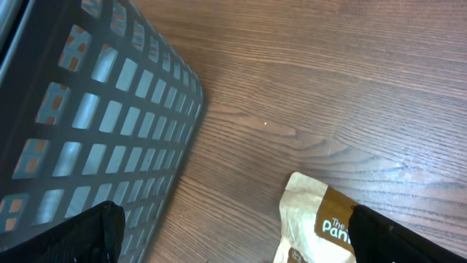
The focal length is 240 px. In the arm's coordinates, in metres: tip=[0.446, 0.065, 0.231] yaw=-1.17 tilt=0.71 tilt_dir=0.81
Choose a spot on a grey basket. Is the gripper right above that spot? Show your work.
Grey basket: at (103, 105)
Going straight down, the gripper lands at: (287, 189)
Offset right in the image ≈ -0.116 m
Offset up in the image ≈ 0.067 m
Image right, in the arm's axes = (cos(yaw), sin(yaw)) = (cos(-1.17), sin(-1.17)) = (0.390, -0.921)
Image up, in the arm's axes = (-sin(yaw), cos(yaw)) = (0.921, 0.390)
Move = offset right × image right + offset up × image up = -0.116 × (0.390, -0.921) + 0.067 × (0.921, 0.390) = (0.016, 0.133) m
New position = tip + move = (0.446, 0.065) + (0.016, 0.133) = (0.462, 0.198) m
Distance to move = √(0.016² + 0.133²) = 0.134 m
Lined up (within 0.02 m)? 0.134 ≥ 0.02, so no
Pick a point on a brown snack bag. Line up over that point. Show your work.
Brown snack bag: at (315, 207)
Going straight down, the gripper lands at: (287, 189)
Offset right in the image ≈ 0.032 m
Offset up in the image ≈ -0.019 m
Image right, in the arm's axes = (cos(yaw), sin(yaw)) = (cos(-1.17), sin(-1.17)) = (0.390, -0.921)
Image up, in the arm's axes = (-sin(yaw), cos(yaw)) = (0.921, 0.390)
Move = offset right × image right + offset up × image up = 0.032 × (0.390, -0.921) + (-0.019) × (0.921, 0.390) = (-0.005, -0.037) m
New position = tip + move = (0.446, 0.065) + (-0.005, -0.037) = (0.441, 0.028) m
Distance to move = √((-0.005)² + (-0.037)²) = 0.037 m
Already lined up (within 0.02 m)? 0.037 ≥ 0.02, so no
